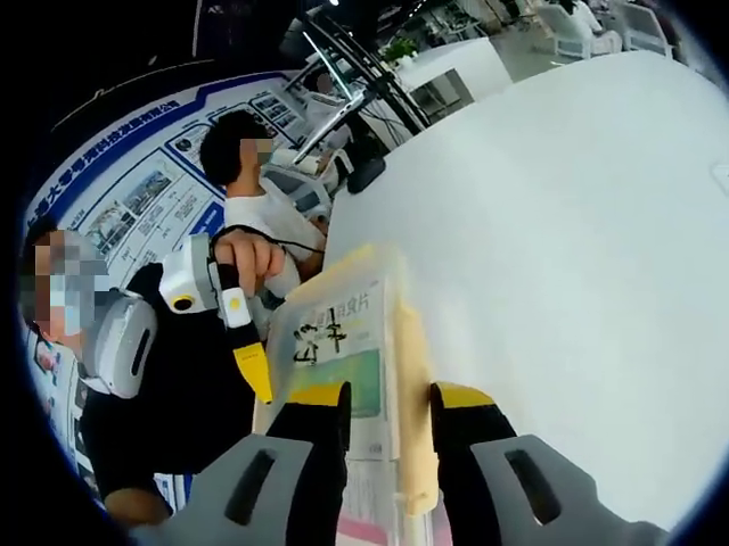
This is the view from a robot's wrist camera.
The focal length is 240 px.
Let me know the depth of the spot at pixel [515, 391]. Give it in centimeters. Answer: About 14 cm.
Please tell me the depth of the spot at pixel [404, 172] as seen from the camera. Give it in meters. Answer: About 0.41 m.
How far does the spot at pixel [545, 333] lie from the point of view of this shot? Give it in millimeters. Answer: About 151 mm.
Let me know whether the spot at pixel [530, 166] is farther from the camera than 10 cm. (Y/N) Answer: Y.
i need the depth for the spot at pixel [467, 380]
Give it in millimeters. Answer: About 171 mm.
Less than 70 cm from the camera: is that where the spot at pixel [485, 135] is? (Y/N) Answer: Y.
